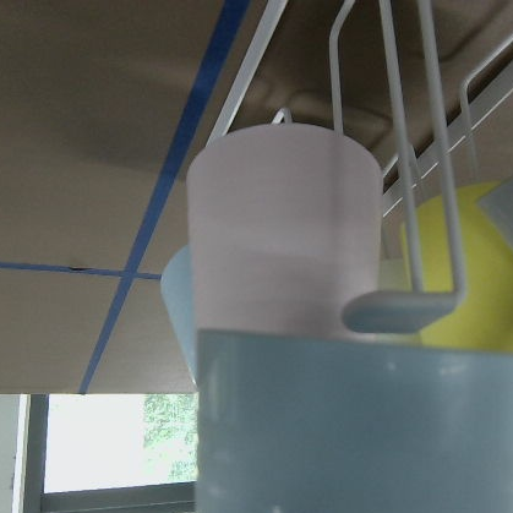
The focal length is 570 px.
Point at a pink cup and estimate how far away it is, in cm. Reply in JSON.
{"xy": [285, 233], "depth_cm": 17.5}
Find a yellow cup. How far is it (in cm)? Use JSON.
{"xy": [506, 295], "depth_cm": 21.5}
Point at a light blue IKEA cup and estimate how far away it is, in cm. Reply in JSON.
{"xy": [365, 467], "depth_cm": 7.7}
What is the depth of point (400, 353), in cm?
7.5
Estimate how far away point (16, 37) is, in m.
0.235
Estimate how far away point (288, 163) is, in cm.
18.1
